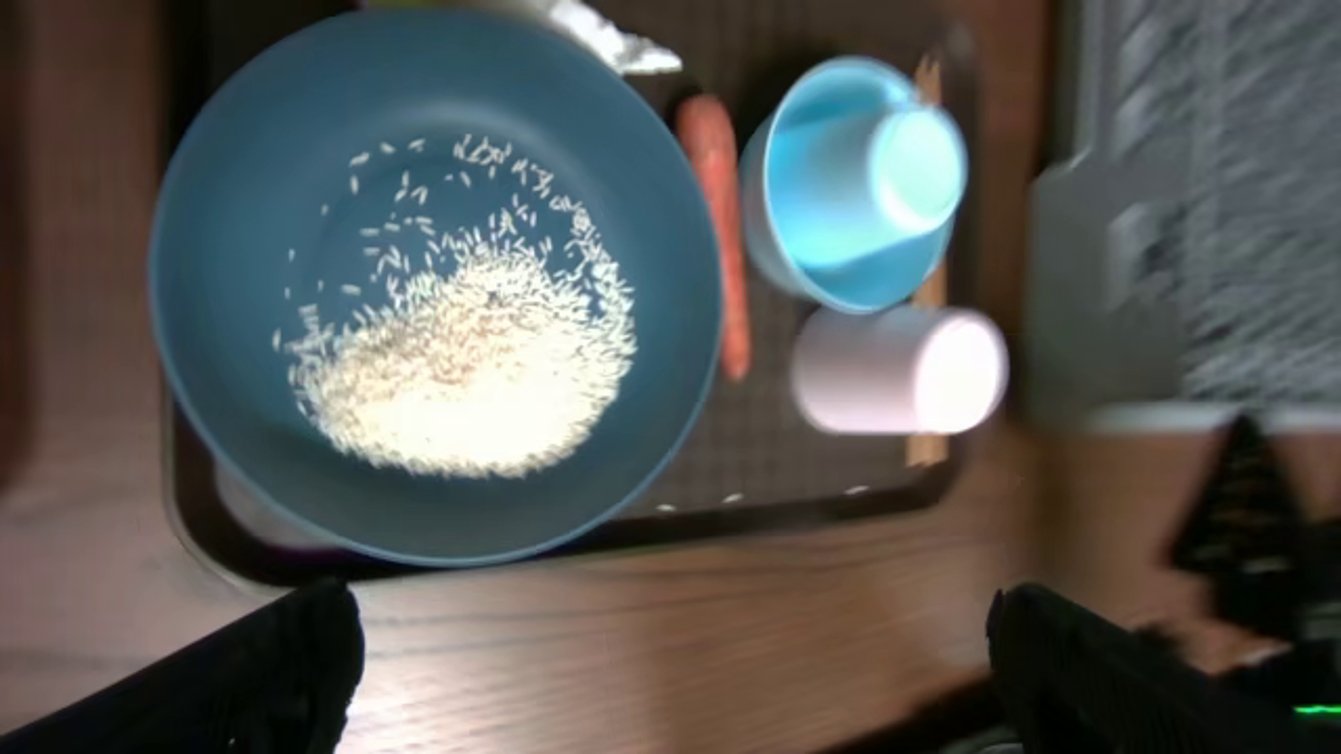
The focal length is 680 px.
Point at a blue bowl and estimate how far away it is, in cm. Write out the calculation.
Position in the image: (399, 76)
Opposite edges: (151, 287), (719, 287)
Size in pixels = 719 - 151 = 568 px
Real size ≈ 20.2 cm
Depth = focal length × real size / size in pixels = 680 × 20.2 / 568 = 24.2 cm
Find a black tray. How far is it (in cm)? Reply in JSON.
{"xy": [765, 474], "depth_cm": 37.3}
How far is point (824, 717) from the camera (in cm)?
40.2
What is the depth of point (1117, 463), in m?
0.54
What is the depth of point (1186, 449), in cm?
58.6
